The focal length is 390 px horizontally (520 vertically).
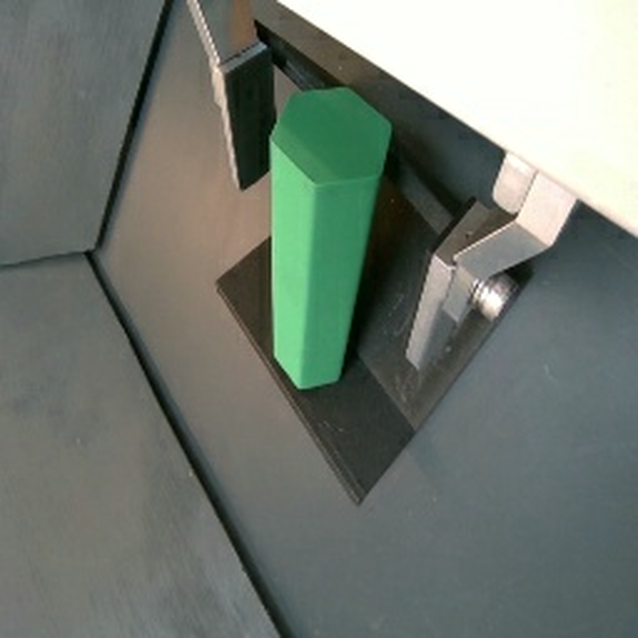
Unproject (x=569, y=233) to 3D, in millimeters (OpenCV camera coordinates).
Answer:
(107, -27, 159)

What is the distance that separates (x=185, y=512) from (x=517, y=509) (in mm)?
218

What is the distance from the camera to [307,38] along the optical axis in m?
0.219

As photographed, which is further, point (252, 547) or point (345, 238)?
point (252, 547)

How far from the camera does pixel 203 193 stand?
276mm

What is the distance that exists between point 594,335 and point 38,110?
38.0cm

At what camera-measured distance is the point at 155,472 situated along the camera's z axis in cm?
29.3

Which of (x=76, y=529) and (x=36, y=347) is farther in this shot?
(x=36, y=347)

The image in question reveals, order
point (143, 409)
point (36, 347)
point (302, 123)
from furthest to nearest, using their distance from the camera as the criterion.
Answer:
point (36, 347) > point (143, 409) > point (302, 123)

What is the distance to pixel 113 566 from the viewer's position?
27.1cm

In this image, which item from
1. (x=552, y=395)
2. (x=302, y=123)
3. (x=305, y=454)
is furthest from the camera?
(x=305, y=454)

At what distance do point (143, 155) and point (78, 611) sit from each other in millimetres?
253

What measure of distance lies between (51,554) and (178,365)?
131 millimetres

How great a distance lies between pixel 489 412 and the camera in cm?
18.2

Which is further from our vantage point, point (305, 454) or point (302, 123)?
point (305, 454)

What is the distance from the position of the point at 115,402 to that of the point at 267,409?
14.0 cm

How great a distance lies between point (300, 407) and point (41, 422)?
0.239m

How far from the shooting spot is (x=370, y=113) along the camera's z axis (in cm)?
13.2

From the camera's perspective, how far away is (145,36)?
28.1 cm

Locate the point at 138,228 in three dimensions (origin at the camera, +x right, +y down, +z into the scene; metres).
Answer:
(-0.144, -0.056, 0.321)

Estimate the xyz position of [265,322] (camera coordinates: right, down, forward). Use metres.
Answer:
(-0.026, 0.002, 0.215)

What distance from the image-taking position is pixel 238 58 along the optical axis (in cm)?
13.7

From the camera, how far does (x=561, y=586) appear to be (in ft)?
0.561
